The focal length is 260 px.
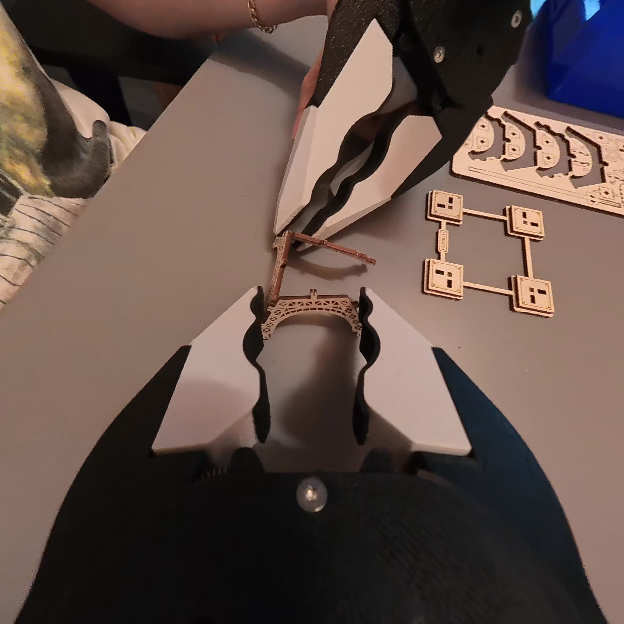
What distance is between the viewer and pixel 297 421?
0.141 m

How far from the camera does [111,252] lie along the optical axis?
166mm

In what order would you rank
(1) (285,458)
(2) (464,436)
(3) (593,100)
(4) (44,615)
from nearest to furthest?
(4) (44,615), (2) (464,436), (1) (285,458), (3) (593,100)

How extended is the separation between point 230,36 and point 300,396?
327 mm

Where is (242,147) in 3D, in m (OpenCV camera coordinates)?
(-0.053, -0.127, 0.201)

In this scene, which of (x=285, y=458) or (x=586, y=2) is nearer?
(x=285, y=458)

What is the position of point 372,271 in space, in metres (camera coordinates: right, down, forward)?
(0.040, -0.027, 0.174)

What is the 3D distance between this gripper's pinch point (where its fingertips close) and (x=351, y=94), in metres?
0.095

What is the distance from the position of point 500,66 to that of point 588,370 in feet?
0.586

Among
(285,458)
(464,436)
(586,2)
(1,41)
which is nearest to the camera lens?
(464,436)

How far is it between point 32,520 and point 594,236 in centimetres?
37.6

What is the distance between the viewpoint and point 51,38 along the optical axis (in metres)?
0.273

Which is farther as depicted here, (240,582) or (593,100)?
(593,100)

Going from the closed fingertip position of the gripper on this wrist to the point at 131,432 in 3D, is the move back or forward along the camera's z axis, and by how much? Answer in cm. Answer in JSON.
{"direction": "back", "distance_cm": 8.9}

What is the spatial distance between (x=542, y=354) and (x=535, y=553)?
156 millimetres

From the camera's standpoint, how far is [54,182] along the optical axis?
188 millimetres

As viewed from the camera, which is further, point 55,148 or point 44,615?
point 55,148

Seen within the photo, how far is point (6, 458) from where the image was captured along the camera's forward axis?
0.414 feet

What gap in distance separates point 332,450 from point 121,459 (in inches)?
4.04

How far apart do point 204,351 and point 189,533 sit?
5.2cm

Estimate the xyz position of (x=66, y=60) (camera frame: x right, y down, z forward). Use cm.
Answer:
(-26.3, -26.9, 28.0)

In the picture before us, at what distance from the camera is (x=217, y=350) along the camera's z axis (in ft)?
0.291

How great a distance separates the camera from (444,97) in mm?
137

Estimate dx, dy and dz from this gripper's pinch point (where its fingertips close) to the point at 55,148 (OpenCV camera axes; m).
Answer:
(-0.188, -0.105, 0.039)

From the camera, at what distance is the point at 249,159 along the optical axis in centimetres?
19.8

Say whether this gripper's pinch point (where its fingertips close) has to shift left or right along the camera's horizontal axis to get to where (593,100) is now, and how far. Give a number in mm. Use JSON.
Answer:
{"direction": "right", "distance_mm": 252}

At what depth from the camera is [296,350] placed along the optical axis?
153 millimetres
